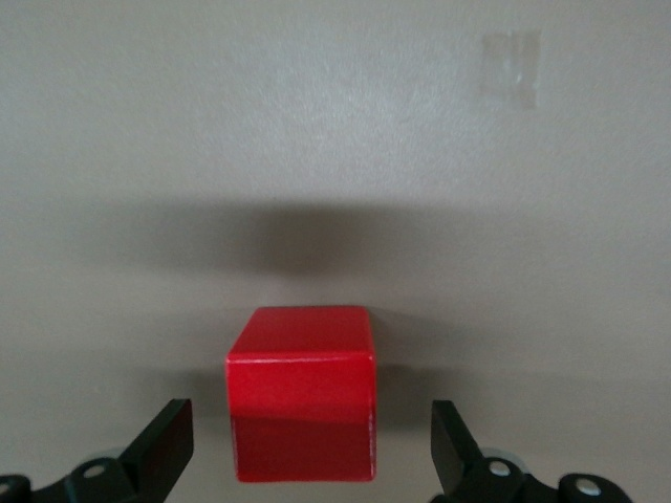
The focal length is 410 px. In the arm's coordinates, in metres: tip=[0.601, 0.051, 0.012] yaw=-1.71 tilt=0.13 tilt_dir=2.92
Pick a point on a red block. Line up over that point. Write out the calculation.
Red block: at (302, 406)
Where the gripper would land: (313, 409)
Gap right in the image ~ -0.001 m
Gap up in the image ~ 0.018 m
Image right, in the arm's axes = (cos(yaw), sin(yaw)) = (cos(-1.71), sin(-1.71)) = (-0.139, -0.990)
Image up, in the arm's axes = (-sin(yaw), cos(yaw)) = (0.990, -0.139)
Move = gap right * image right + gap up * image up = -0.001 * (-0.139, -0.990) + 0.018 * (0.990, -0.139) = (0.018, -0.002) m
Target = tip + move = (0.601, 0.051) + (0.018, -0.002) = (0.619, 0.049) m
Length of the move = sqrt(0.018**2 + (-0.002)**2) = 0.018 m
Already lined up (within 0.02 m)? 0.018 < 0.02, so yes
